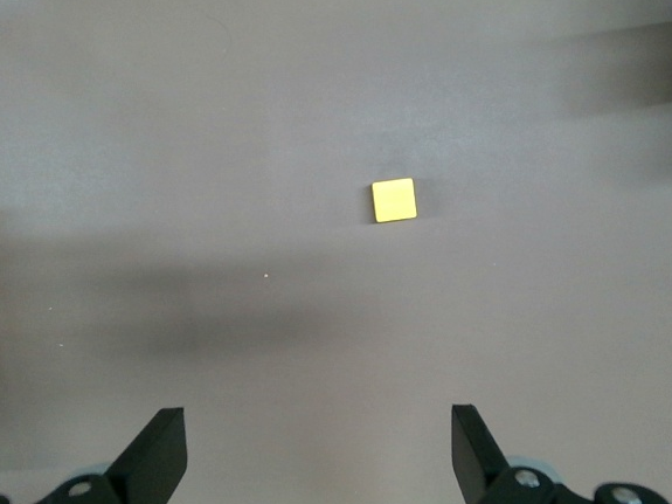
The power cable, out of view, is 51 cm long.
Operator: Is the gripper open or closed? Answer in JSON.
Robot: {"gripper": "open"}
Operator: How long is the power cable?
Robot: 51 cm long
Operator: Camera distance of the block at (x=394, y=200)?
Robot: The camera sees the block at (x=394, y=200) at a depth of 0.567 metres.
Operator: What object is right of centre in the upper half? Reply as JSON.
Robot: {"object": "yellow block"}
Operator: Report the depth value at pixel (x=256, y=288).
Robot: Pixel (x=256, y=288) lies at roughly 0.630 metres from the camera.
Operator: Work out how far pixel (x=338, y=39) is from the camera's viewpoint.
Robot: The camera is separated from pixel (x=338, y=39) by 0.574 metres.
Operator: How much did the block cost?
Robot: The photo can't tell me what the block cost.
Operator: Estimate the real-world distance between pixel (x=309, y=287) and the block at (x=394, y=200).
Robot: As the crow flies, pixel (x=309, y=287) to the block at (x=394, y=200) is 0.168 metres.
